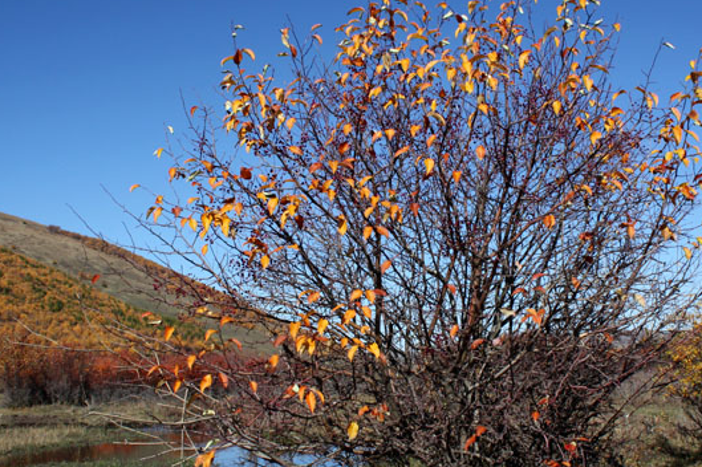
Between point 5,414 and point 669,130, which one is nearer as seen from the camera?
point 669,130

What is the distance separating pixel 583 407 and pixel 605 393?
0.70 ft

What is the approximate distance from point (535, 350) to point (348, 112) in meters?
2.20

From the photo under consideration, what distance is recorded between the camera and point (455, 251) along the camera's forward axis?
481 centimetres

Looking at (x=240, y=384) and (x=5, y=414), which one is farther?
(x=5, y=414)

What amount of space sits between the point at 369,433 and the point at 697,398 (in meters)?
10.2

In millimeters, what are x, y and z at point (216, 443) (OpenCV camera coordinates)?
(-859, 1355, 4521)

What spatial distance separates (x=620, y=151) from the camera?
4.78 meters

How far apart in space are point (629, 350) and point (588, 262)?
0.74m

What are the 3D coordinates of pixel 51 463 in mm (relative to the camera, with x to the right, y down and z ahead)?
(-7730, 5955, 18355)

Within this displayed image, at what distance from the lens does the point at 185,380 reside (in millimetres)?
4454

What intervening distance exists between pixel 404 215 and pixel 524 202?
0.85 m

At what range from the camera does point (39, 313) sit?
42817mm

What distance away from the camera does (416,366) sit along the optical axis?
516 cm

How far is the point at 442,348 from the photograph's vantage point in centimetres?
476

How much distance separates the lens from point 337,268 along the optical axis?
17.4 ft

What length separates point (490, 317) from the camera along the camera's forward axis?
201 inches

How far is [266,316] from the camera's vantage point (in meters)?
4.82

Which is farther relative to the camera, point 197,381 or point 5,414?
point 5,414

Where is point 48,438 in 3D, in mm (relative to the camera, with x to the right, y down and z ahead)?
(-9526, 6478, 22441)

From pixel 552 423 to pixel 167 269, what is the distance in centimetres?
288
